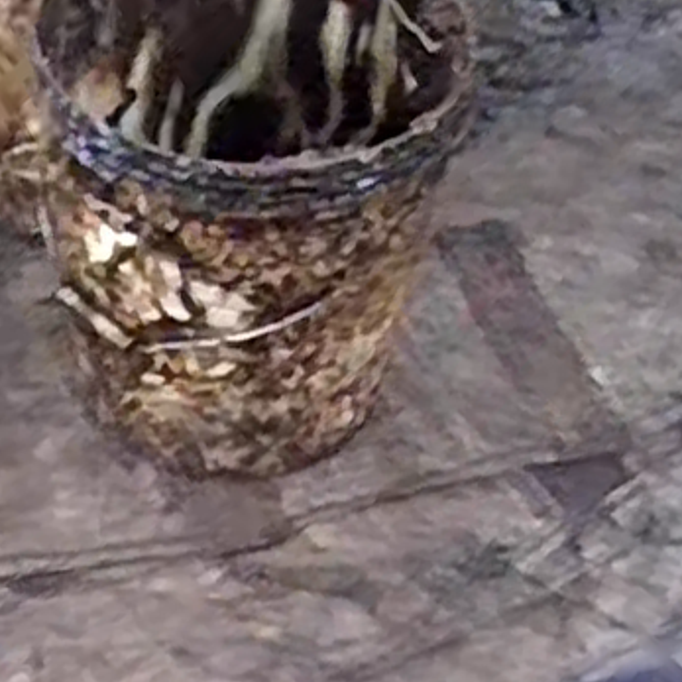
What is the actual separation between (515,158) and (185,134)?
1.122 feet

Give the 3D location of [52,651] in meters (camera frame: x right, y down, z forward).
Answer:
(-0.197, 0.212, 0.891)

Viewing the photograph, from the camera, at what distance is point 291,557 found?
3.088ft

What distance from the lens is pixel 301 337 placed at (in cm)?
87.3

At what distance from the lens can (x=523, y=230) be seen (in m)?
1.122

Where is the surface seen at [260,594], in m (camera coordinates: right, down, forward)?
(-0.057, 0.180, 0.927)

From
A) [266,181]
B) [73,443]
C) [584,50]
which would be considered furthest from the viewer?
[584,50]

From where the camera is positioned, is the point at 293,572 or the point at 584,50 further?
the point at 584,50

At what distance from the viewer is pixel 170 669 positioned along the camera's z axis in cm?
88.4

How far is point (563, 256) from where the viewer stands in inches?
43.70

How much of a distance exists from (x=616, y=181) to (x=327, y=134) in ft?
1.013

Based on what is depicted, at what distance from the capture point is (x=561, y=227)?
1120 millimetres

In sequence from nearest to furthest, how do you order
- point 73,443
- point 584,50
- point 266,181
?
point 266,181 < point 73,443 < point 584,50

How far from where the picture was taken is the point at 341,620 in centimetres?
90.7

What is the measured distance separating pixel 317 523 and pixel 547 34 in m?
0.610

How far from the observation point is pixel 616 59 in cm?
129.2

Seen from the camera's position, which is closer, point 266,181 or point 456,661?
point 266,181

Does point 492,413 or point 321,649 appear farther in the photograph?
point 492,413

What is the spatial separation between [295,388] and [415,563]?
154mm

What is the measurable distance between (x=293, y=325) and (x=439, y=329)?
0.759ft

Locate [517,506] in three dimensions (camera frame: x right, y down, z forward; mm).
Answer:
(133, 124, 982)

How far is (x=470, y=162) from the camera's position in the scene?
121.9cm

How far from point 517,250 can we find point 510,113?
0.677 feet
